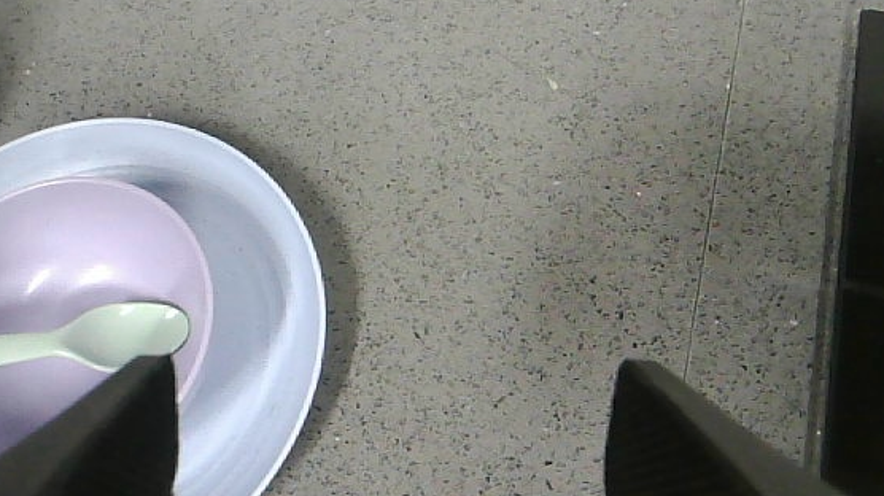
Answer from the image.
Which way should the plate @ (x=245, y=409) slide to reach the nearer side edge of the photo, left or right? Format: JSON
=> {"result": "left"}
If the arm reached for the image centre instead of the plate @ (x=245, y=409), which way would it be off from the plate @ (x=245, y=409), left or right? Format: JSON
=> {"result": "right"}
